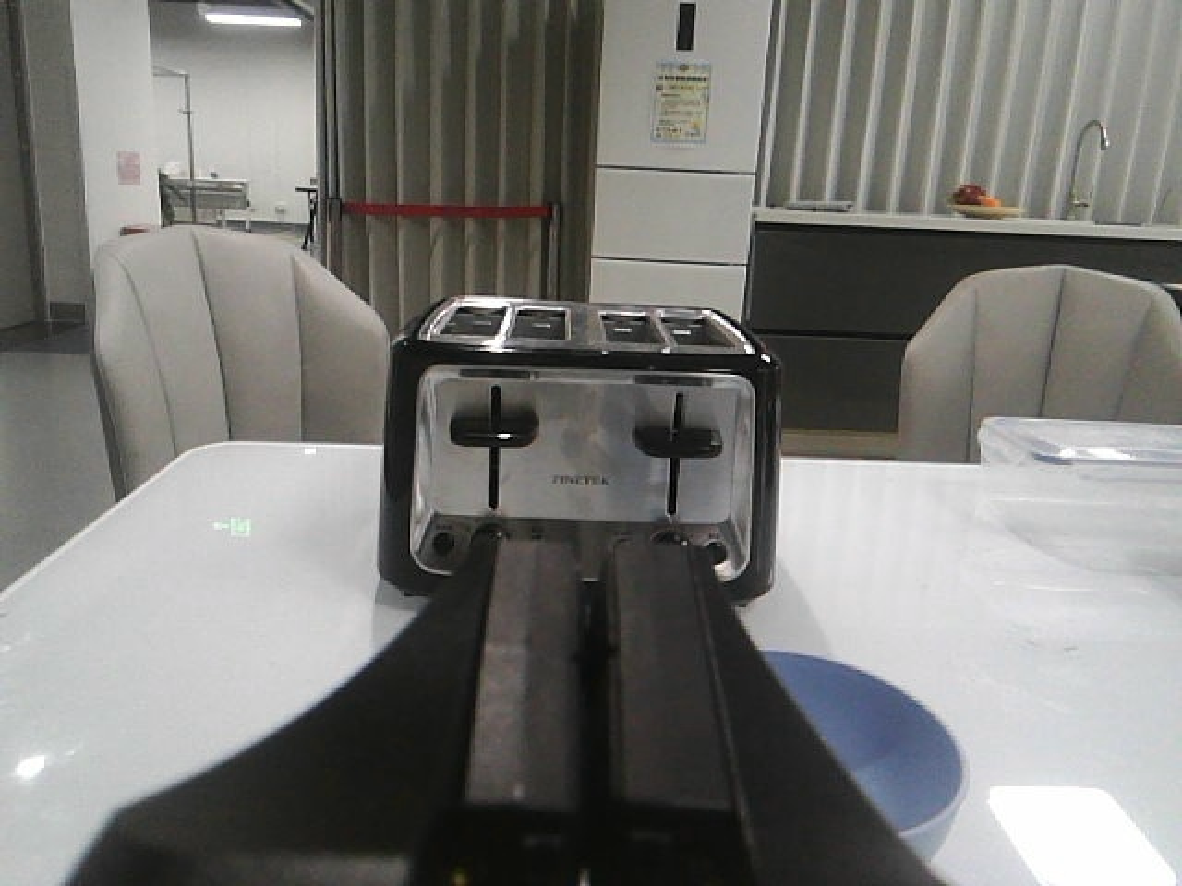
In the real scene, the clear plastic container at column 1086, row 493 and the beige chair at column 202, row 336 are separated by 52.5 inches, point to point.
